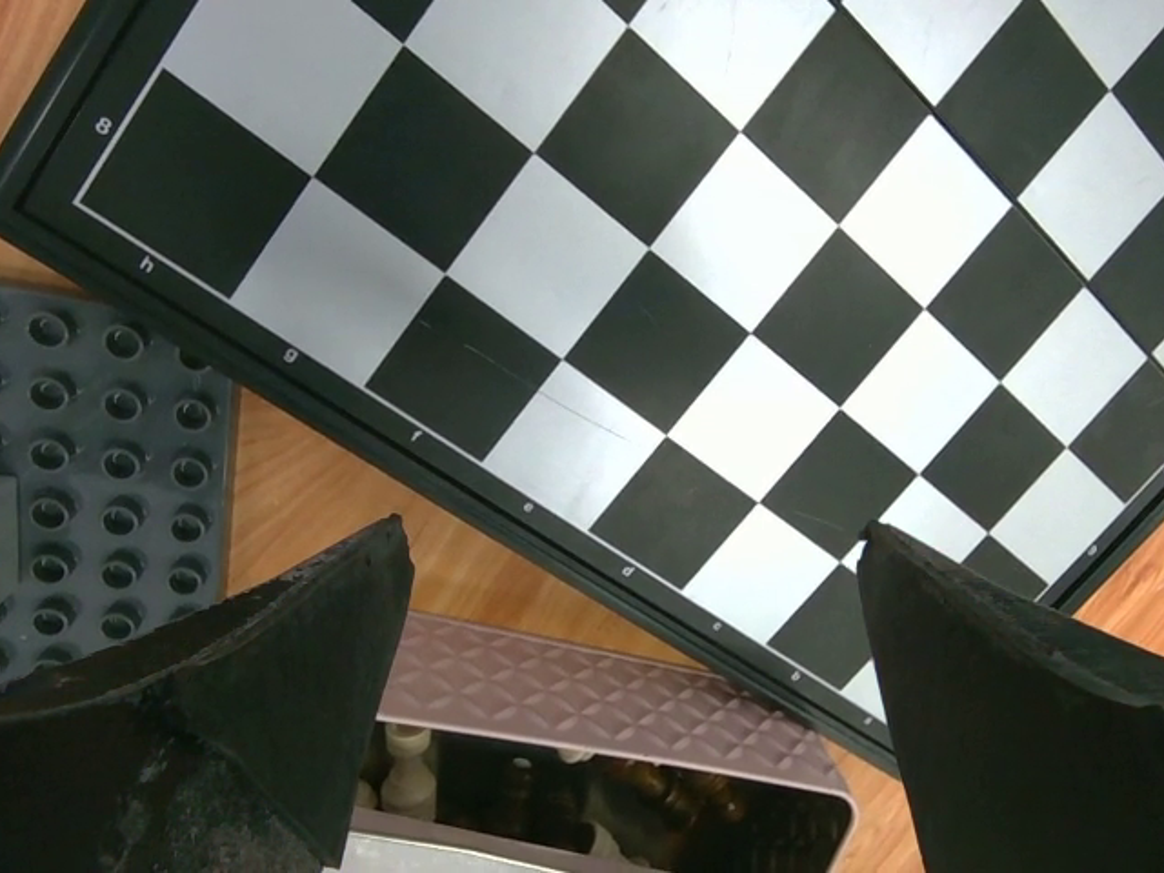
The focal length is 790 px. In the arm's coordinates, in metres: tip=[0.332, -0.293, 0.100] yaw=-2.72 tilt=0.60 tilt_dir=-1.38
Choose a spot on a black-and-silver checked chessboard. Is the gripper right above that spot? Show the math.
Black-and-silver checked chessboard: pixel (764, 273)
Spot straight below the gripper: (595, 434)
Offset right in the picture ≈ 0.043 m
Offset up in the picture ≈ 0.042 m
Picture right, in the arm's axes = (cos(yaw), sin(yaw)) = (cos(-2.72), sin(-2.72)) = (-0.912, -0.409)
Picture up, in the arm's axes = (-sin(yaw), cos(yaw)) = (0.409, -0.912)
Move = offset right × picture right + offset up × picture up = 0.043 × (-0.912, -0.409) + 0.042 × (0.409, -0.912) = (-0.022, -0.056) m
Target = tip + move = (0.332, -0.293) + (-0.022, -0.056) = (0.310, -0.349) m
Distance to move = √((-0.022)² + (-0.056)²) = 0.060 m
Lined up (within 0.02 m)? 0.060 ≥ 0.02, so no
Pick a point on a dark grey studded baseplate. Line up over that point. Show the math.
Dark grey studded baseplate: pixel (19, 386)
Spot straight below the gripper: (595, 434)
Offset right in the picture ≈ -0.142 m
Offset up in the picture ≈ 0.014 m
Picture right, in the arm's axes = (cos(yaw), sin(yaw)) = (cos(-2.72), sin(-2.72)) = (-0.912, -0.409)
Picture up, in the arm's axes = (-sin(yaw), cos(yaw)) = (0.409, -0.912)
Move = offset right × picture right + offset up × picture up = -0.142 × (-0.912, -0.409) + 0.014 × (0.409, -0.912) = (0.135, 0.045) m
Target = tip + move = (0.332, -0.293) + (0.135, 0.045) = (0.467, -0.248) m
Distance to move = √(0.135² + 0.045²) = 0.142 m
Lined up already (within 0.02 m)? 0.142 ≥ 0.02, so no
